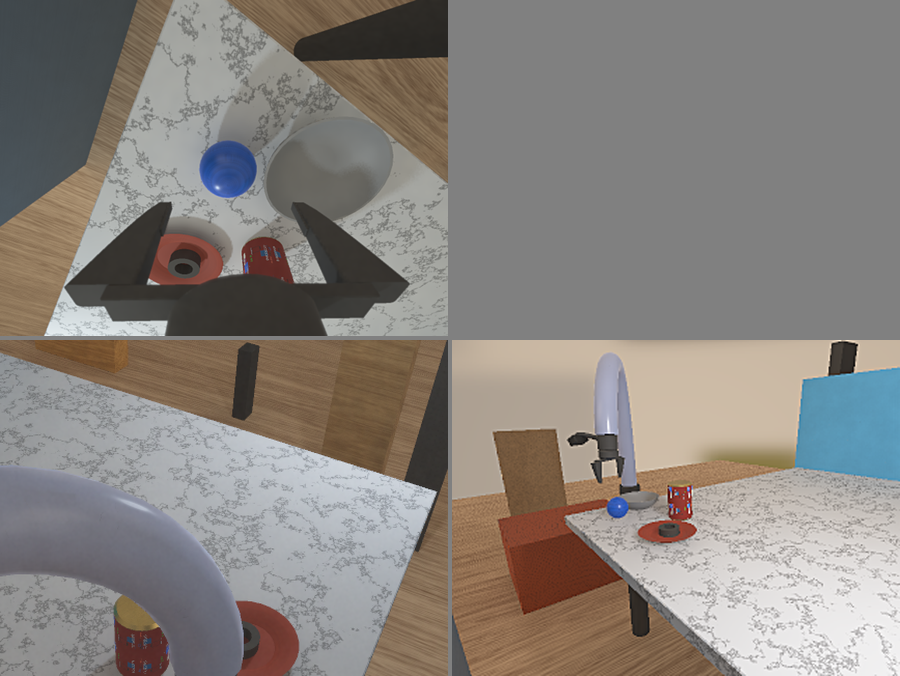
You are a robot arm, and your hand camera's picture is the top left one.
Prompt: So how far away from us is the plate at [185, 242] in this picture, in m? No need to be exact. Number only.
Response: 0.32

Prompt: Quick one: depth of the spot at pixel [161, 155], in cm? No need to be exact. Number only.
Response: 25

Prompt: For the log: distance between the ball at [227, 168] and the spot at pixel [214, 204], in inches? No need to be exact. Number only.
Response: 5

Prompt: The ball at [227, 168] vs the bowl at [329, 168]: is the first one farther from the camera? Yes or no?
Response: No

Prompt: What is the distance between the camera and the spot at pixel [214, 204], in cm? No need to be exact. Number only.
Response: 29

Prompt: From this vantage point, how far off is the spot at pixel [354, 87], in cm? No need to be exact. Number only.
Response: 90

